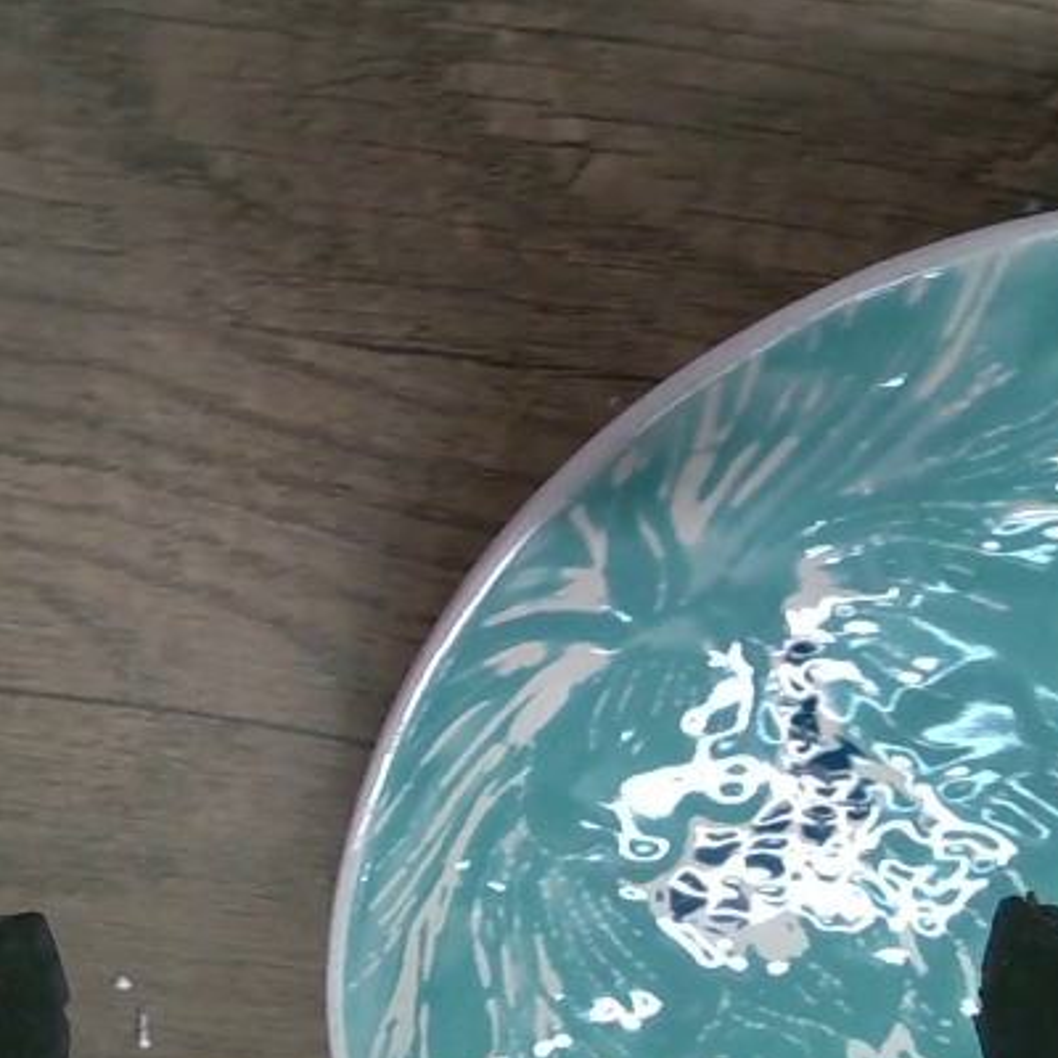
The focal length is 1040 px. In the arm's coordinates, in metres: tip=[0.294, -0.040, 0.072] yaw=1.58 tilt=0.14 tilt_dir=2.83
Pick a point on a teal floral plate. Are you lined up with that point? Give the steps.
Teal floral plate: at (937, 609)
Where the gripper would land: (507, 759)
Gap right in the image ~ 0.060 m
Gap up in the image ~ 0.016 m
Image right, in the arm's axes = (cos(yaw), sin(yaw)) = (cos(1.58), sin(1.58)) = (-0.009, 1.000)
Image up, in the arm's axes = (-sin(yaw), cos(yaw)) = (-1.000, -0.009)
Move = gap right * image right + gap up * image up = 0.060 * (-0.009, 1.000) + 0.016 * (-1.000, -0.009) = (-0.017, 0.060) m
Goal = tip + move = (0.294, -0.040) + (-0.017, 0.060) = (0.277, 0.020) m
Length of the move = sqrt((-0.017)**2 + 0.060**2) = 0.062 m
Lined up (within 0.02 m)? 0.062 >= 0.02, so no
